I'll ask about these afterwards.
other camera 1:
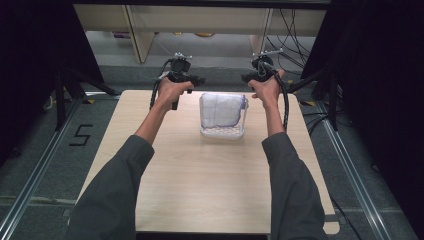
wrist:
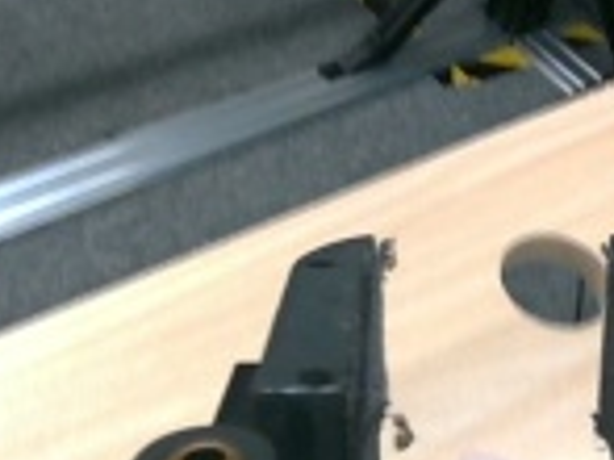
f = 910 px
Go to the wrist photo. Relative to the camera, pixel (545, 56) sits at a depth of 1.44 m.
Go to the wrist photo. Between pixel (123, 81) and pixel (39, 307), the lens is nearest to pixel (39, 307).
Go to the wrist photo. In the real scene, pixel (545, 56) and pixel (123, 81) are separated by 0.66 m, point to point.
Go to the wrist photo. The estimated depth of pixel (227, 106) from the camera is 1.31 m.
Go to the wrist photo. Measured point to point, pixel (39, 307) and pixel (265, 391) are 1.06 m apart.
